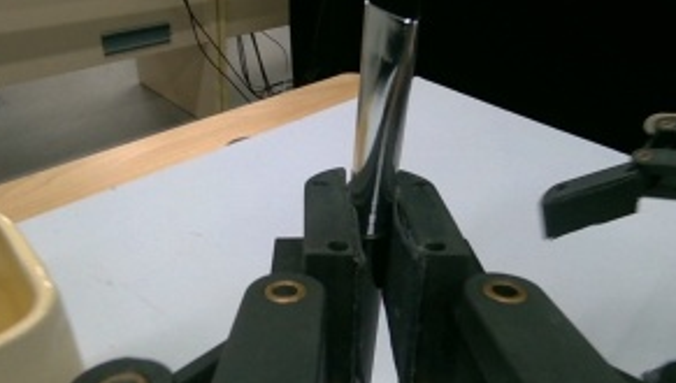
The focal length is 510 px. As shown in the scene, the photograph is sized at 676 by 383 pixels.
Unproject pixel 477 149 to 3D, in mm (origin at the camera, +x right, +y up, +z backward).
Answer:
(133, 40, -490)

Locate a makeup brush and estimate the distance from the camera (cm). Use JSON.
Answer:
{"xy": [386, 103], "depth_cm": 8.7}

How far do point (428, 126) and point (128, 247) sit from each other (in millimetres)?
319

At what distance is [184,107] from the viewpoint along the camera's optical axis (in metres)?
1.92

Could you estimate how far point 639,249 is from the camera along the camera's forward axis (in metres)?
0.38

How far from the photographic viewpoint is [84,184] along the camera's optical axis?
42.9 cm

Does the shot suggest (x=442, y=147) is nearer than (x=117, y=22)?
Yes

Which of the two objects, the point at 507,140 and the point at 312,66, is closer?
the point at 507,140

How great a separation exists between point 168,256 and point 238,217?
0.204 ft

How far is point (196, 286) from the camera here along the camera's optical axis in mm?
311

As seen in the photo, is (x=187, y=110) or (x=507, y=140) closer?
(x=507, y=140)

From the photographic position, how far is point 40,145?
1.62 meters

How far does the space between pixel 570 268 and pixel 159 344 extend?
271 millimetres

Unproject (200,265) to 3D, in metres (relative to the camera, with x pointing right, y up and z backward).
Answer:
(-0.090, -0.049, -0.327)

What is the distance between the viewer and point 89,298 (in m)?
0.30

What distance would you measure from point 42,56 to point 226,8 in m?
0.58

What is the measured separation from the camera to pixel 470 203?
41.3cm

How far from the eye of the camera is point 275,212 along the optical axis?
15.00 inches
